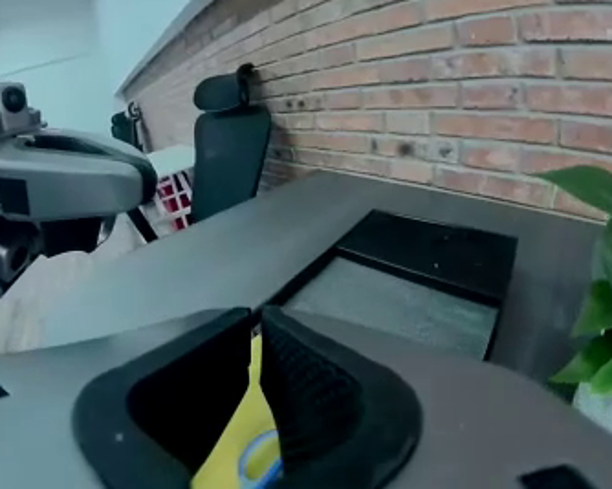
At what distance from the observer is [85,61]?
7.550 feet

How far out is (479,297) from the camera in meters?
0.256

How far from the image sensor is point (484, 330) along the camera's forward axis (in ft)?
0.773

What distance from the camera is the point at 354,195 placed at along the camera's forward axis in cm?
64.0

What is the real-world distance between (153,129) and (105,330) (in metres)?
2.463

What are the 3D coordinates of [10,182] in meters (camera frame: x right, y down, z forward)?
(-0.138, -0.020, 0.083)

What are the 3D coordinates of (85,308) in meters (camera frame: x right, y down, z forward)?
(-0.360, 0.130, 0.385)

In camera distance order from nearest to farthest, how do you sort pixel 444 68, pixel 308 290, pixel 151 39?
pixel 308 290 → pixel 444 68 → pixel 151 39

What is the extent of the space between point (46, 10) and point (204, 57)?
3.407 metres

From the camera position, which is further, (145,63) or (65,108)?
(65,108)

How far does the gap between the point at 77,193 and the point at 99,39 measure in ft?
13.206

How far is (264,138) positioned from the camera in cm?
76.6

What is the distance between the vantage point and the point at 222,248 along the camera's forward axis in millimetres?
519

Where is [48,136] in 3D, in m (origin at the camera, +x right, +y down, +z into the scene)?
(-0.160, -0.059, 0.117)

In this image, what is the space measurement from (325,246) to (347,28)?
1.659 ft

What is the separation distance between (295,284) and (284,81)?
0.700 m

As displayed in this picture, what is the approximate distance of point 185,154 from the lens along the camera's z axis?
4.537ft

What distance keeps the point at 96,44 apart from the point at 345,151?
12.883 feet

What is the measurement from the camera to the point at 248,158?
2.713 feet

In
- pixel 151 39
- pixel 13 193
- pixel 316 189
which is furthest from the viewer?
pixel 151 39

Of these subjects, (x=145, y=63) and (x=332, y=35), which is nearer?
(x=332, y=35)

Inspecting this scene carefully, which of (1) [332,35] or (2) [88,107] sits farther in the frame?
(2) [88,107]

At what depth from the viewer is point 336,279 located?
0.323 metres
